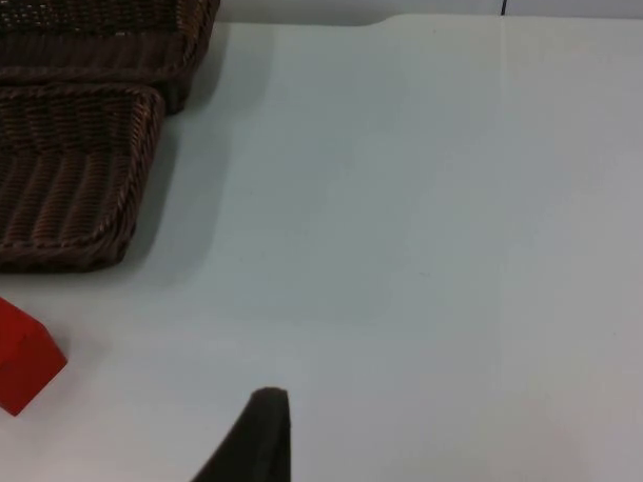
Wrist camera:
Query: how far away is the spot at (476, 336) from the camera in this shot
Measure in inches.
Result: 17.8 inches.
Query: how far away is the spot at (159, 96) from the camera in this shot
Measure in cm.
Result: 54.9 centimetres.
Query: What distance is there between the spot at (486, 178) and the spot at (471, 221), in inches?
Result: 2.1 inches.
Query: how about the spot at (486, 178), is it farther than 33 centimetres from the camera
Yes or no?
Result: Yes.
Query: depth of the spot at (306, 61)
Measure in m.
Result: 0.687 metres.
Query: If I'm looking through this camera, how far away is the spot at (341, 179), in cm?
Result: 56.5 centimetres.
